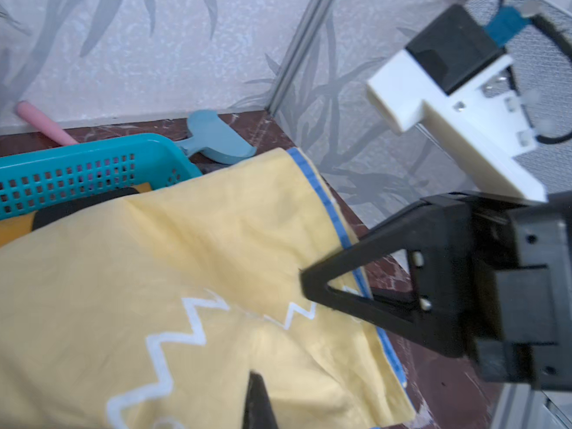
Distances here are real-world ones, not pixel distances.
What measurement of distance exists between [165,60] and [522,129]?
1.749ft

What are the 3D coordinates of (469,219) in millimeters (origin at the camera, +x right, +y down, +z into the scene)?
(82, 3, 153)

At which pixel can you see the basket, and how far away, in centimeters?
(1, 166), 23.0 centimeters

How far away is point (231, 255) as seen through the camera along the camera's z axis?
0.168 m

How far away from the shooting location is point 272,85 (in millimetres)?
776

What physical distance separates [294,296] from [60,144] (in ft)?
1.380

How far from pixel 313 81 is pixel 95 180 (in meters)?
0.577

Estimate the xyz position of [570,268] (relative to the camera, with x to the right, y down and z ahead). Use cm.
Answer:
(10.2, 1.9, 12.7)

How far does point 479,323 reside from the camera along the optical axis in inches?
5.85

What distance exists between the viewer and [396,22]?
1.997ft

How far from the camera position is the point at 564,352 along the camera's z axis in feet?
0.424

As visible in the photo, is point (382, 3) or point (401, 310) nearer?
point (401, 310)

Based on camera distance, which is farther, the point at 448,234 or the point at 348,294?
the point at 348,294

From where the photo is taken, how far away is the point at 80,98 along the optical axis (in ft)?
1.440

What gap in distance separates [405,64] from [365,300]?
0.385 feet

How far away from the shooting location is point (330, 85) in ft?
2.357

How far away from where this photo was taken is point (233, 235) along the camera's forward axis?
16.9 centimetres
